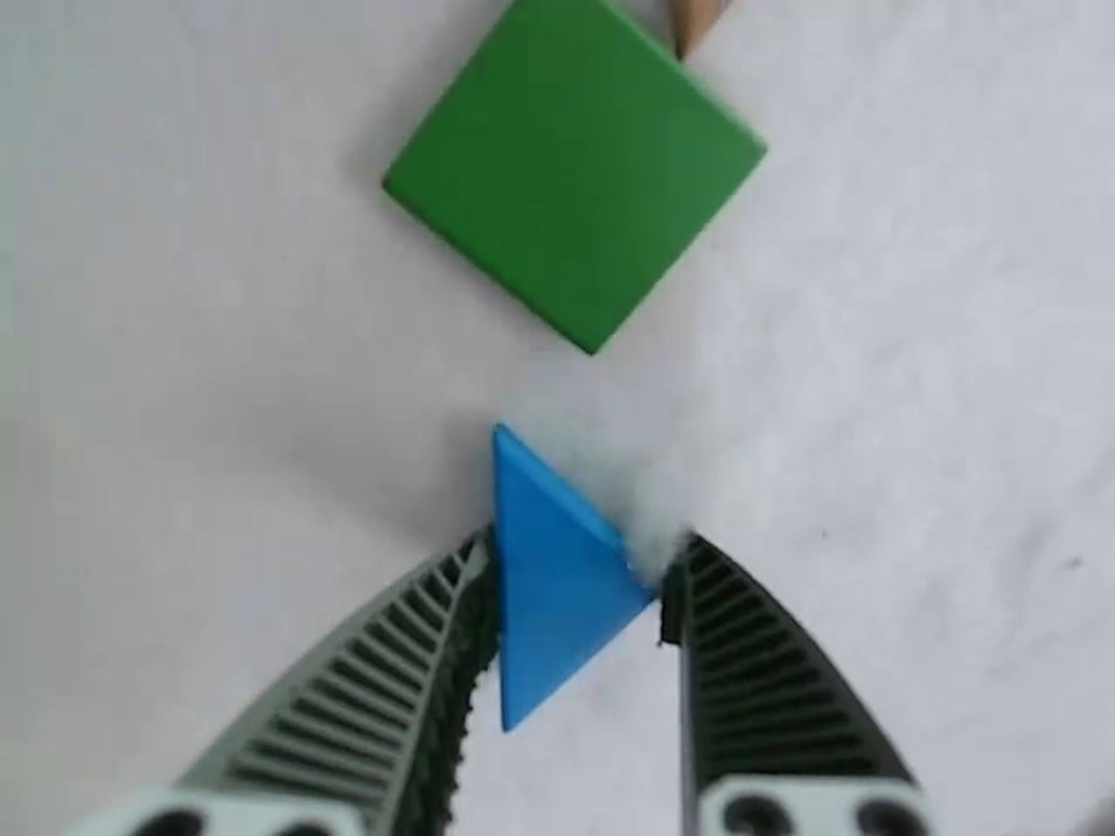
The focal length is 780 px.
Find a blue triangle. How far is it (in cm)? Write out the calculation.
Location: (554, 601)
Edge pixels: (498, 578), (634, 574)
Apparent span = √((634 - 498)² + (578 - 574)²) = 136 px
Real span ≈ 2.0 cm
Distance = focal length · real span / apparent span = 780 · 2.0 / 136 = 11.5 cm
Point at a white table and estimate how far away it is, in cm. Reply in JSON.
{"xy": [194, 349], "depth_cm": 11.0}
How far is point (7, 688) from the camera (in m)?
0.125
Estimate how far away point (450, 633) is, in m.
0.098
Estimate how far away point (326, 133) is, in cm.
10.3
